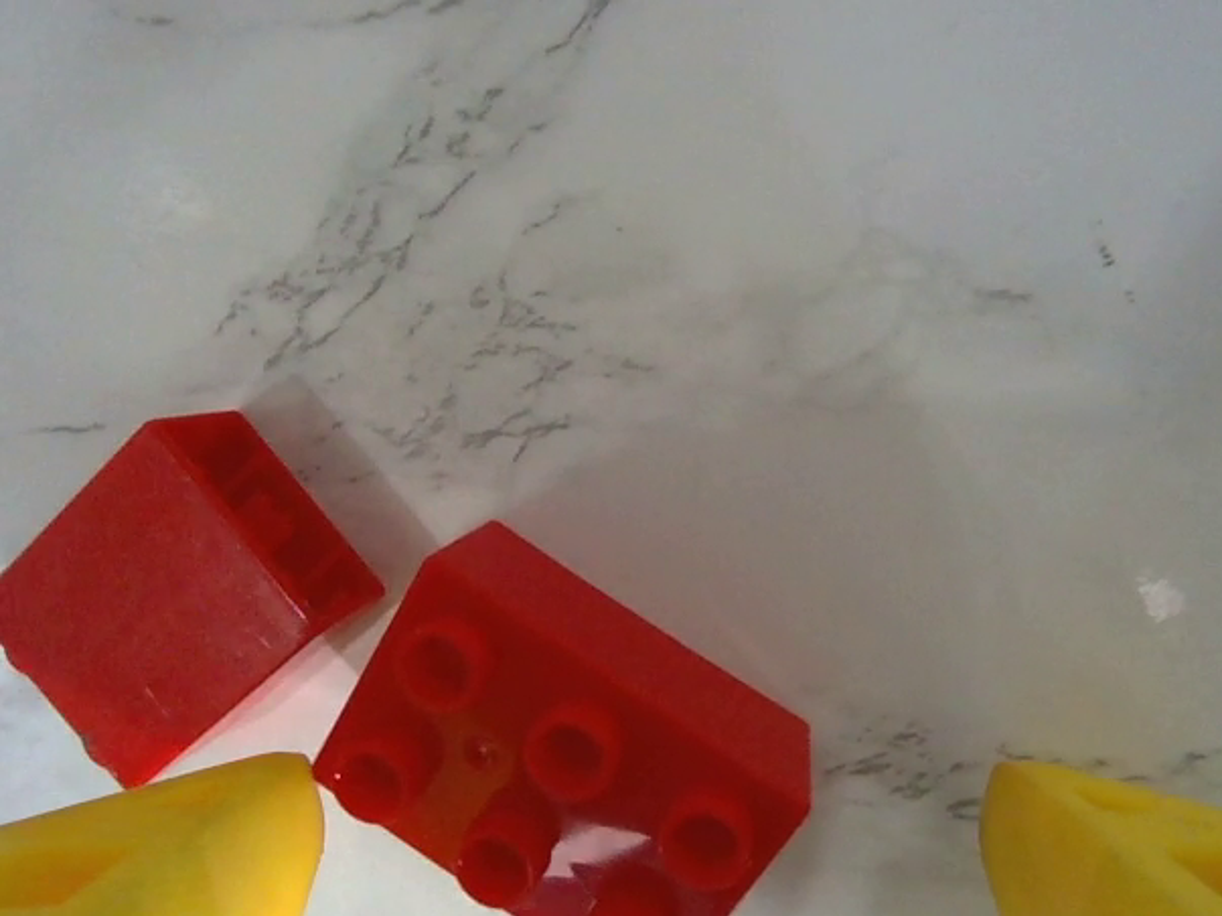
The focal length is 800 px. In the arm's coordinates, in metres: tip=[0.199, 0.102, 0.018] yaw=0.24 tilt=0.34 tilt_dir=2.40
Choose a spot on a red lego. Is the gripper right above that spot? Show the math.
Red lego: at (604, 789)
Where the gripper would land: (653, 800)
Gap right in the picture ~ -0.004 m
Gap up in the picture ~ 0.006 m
Picture right, in the arm's axes = (cos(yaw), sin(yaw)) = (cos(0.24), sin(0.24)) = (0.971, 0.238)
Picture up, in the arm's axes = (-sin(yaw), cos(yaw)) = (-0.238, 0.971)
Move = gap right * picture right + gap up * picture up = -0.004 * (0.971, 0.238) + 0.006 * (-0.238, 0.971) = (-0.005, 0.005) m
Target = tip + move = (0.199, 0.102) + (-0.005, 0.005) = (0.194, 0.107) m
Distance to move = sqrt((-0.005)**2 + 0.005**2) = 0.007 m
Lined up (within 0.02 m)? 0.007 < 0.02, so yes
